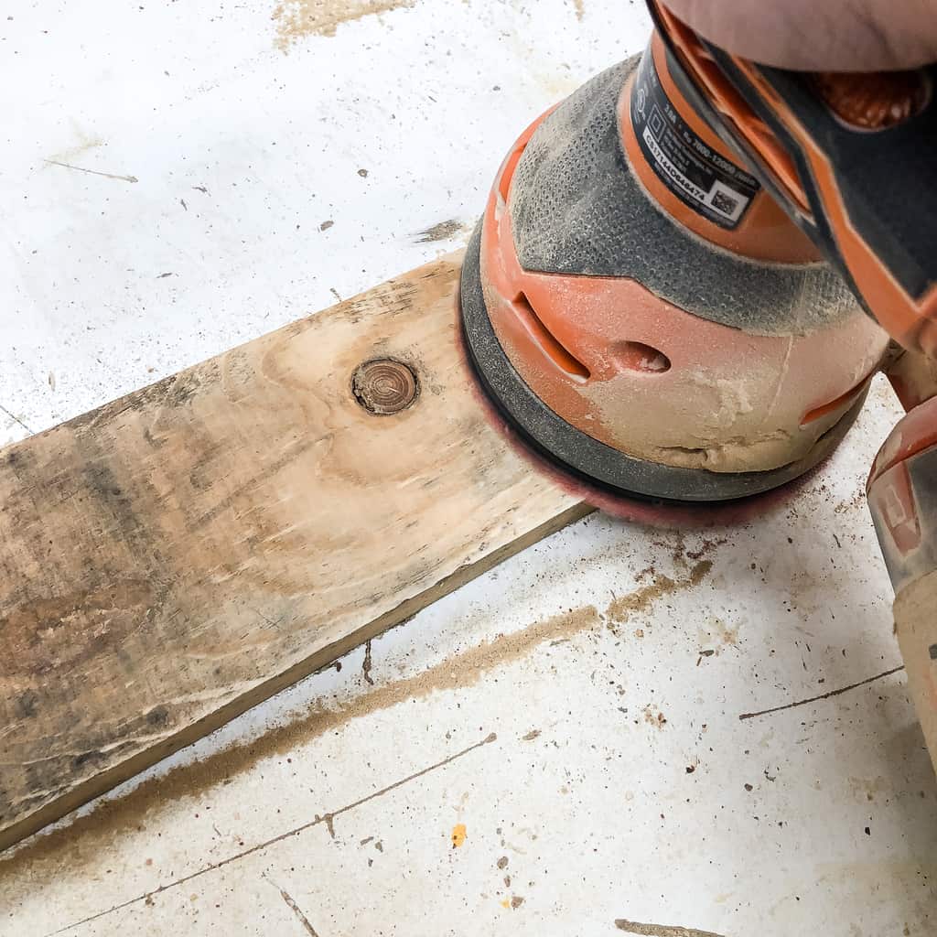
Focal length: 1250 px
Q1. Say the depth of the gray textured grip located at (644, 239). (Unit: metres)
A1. Approx. 0.341 metres.

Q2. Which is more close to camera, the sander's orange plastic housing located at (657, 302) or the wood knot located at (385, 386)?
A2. The sander's orange plastic housing.

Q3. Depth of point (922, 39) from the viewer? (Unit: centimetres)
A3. Approx. 25.1 centimetres.

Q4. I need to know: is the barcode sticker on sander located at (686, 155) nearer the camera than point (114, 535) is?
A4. Yes.

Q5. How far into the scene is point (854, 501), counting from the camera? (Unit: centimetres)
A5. Approx. 44.7 centimetres.

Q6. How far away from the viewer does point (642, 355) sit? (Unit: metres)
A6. Approx. 0.359 metres.

